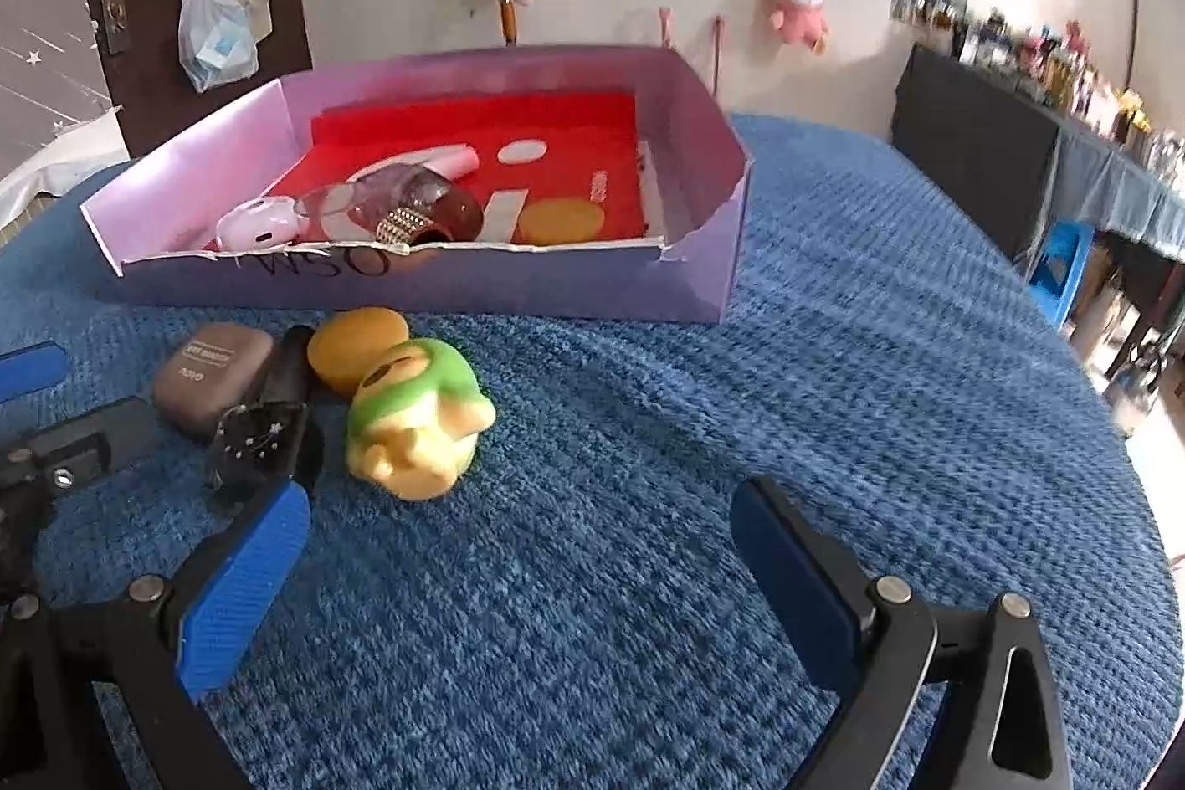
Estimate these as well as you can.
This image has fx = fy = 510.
object width the toy at pixel 421,411: 1.4 inches
depth of the blue knit cloth at pixel 551,649: 4.2 inches
the yellow disc at pixel 346,346 distance from lens: 6.6 inches
